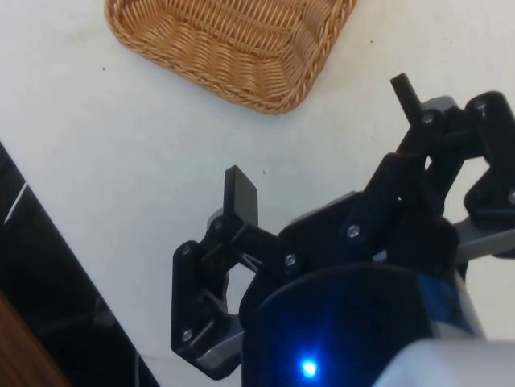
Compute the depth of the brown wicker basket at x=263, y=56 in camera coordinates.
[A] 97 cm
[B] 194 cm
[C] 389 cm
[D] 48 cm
[D] 48 cm
